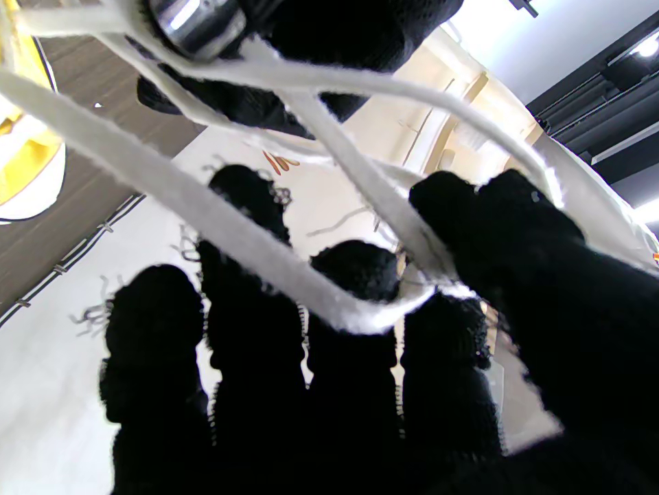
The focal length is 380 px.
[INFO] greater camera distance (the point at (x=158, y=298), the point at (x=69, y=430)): The point at (x=69, y=430)
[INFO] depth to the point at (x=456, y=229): 3 in
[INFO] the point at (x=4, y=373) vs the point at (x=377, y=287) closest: The point at (x=377, y=287)
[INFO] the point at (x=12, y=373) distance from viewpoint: 14 in
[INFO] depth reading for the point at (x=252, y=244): 3 in
